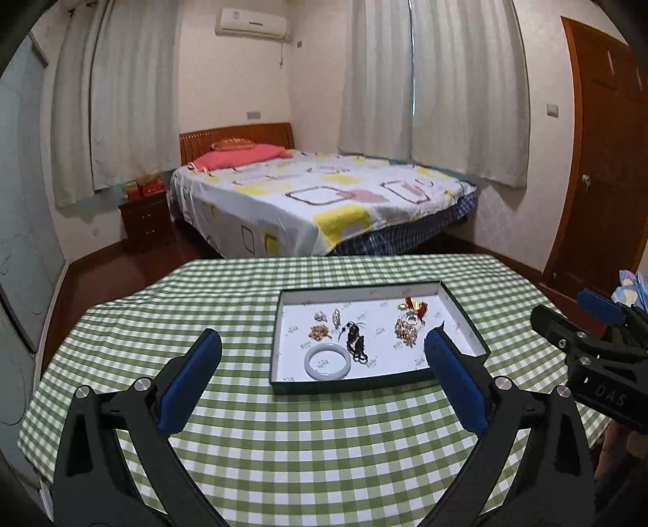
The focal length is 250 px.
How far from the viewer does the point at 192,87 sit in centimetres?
179.8

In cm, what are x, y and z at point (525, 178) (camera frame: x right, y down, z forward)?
(134.6, -55.2, 119.8)

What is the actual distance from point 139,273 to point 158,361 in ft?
5.258

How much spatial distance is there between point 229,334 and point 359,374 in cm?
23.0

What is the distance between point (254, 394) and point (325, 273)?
14.10 inches

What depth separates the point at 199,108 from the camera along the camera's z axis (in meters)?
1.955

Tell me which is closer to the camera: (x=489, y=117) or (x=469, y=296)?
(x=469, y=296)

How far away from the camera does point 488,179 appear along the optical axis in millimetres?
1416

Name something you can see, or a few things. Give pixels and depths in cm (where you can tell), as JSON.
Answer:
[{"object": "checked bench", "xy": [324, 446], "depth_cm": 23.7}, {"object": "jade bangle", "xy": [327, 362]}, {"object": "tray", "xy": [462, 317], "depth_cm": 39.3}]

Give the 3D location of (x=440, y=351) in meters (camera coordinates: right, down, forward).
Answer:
(0.050, 0.038, 0.093)

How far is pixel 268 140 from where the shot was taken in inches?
102.09

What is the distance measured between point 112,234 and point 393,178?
249.3 cm

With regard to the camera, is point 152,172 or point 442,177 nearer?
point 442,177

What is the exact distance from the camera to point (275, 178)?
1.255 m

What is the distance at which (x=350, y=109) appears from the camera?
1.961m

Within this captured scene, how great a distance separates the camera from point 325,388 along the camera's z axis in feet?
0.972

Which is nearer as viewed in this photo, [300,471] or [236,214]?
[300,471]

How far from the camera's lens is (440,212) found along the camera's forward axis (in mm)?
1218
